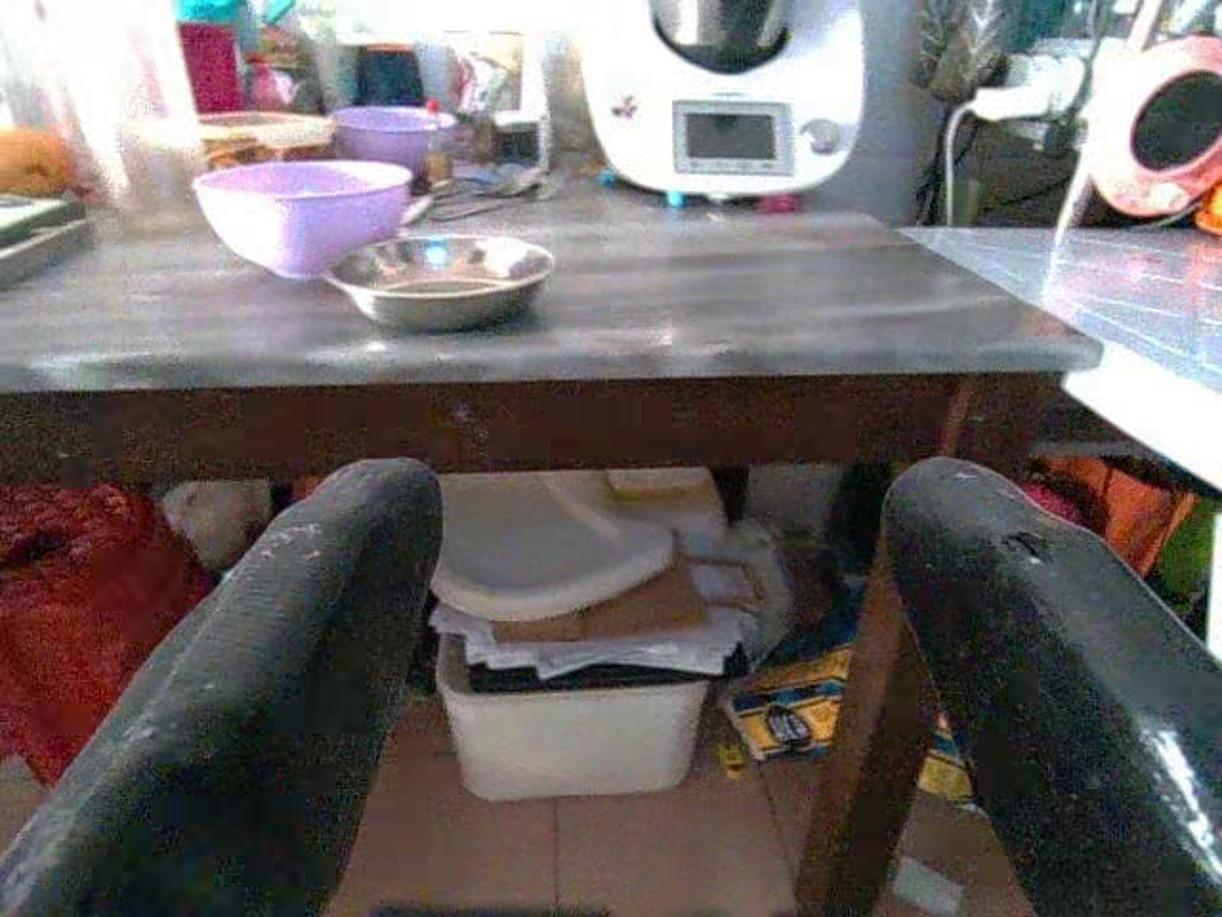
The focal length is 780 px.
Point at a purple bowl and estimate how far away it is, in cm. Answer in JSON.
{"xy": [291, 218], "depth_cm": 49.2}
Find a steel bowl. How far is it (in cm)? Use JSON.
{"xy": [422, 277], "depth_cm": 51.2}
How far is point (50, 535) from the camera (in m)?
0.70
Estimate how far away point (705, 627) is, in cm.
90.5
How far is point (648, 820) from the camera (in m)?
0.97
